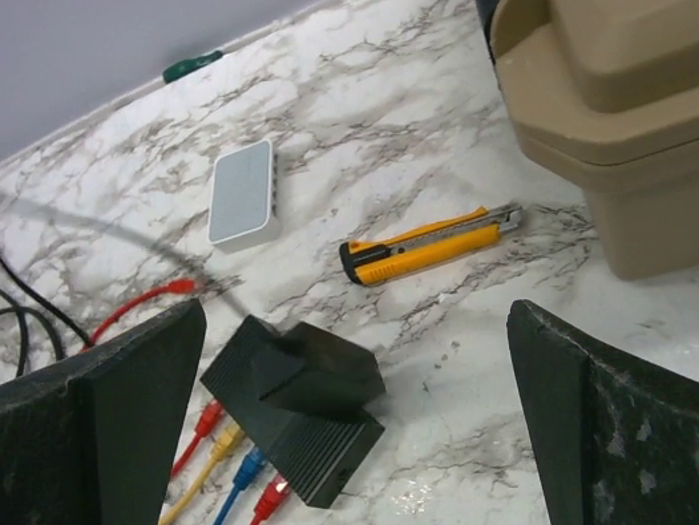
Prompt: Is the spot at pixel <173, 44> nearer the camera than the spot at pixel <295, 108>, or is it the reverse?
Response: spot at pixel <295, 108>

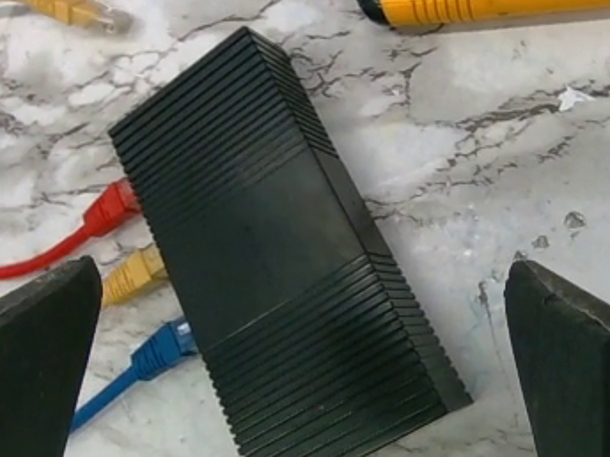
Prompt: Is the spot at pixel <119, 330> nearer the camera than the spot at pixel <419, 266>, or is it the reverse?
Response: spot at pixel <419, 266>

